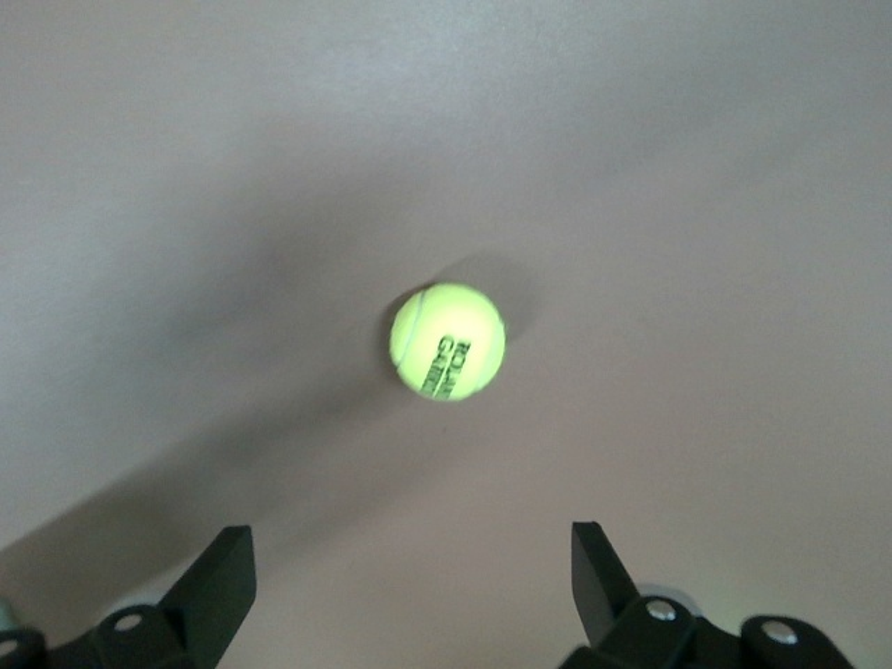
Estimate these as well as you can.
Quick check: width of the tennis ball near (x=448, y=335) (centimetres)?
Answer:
6.6 cm
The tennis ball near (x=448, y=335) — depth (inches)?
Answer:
11.7 in
